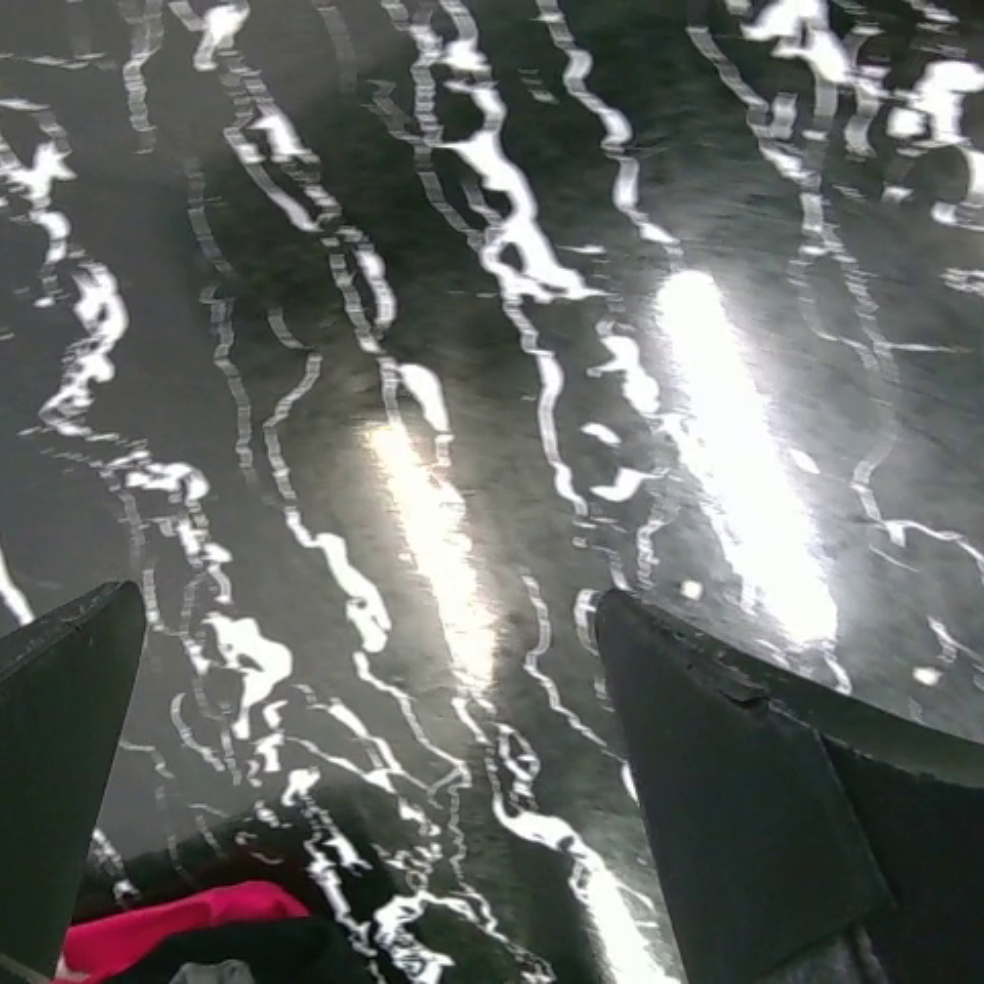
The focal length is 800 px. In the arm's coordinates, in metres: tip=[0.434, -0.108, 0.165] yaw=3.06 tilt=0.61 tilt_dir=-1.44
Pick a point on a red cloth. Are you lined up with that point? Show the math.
Red cloth: pixel (101, 948)
Spot straight below the gripper: (434, 444)
Error right in the image ≈ -0.152 m
Error up in the image ≈ -0.252 m
Image right, in the arm's axes = (cos(yaw), sin(yaw)) = (cos(3.06), sin(3.06)) = (-0.997, 0.082)
Image up, in the arm's axes = (-sin(yaw), cos(yaw)) = (-0.082, -0.997)
Move = error right × image right + error up × image up = -0.152 × (-0.997, 0.082) + (-0.252) × (-0.082, -0.997) = (0.172, 0.239) m
Goal = tip + move = (0.434, -0.108) + (0.172, 0.239) = (0.606, 0.131) m
Length of the move = √(0.172² + 0.239²) = 0.294 m
Lined up (within 0.02 m)? 0.294 ≥ 0.02, so no
